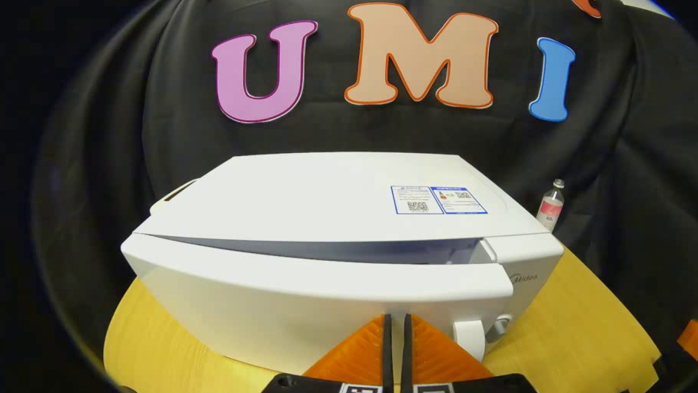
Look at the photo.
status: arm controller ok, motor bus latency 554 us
I wonder if the spot @ (472, 336) is further away from the camera than the surface at (582, 258).
no
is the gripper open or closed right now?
nearly closed, with a small gap
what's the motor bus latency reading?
554 us
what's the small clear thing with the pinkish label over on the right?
it's a plastic bottle.
How far is the spot @ (472, 336) to the surface at (225, 344)?
approximately 26.9 centimeters
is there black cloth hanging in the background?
yes, there is
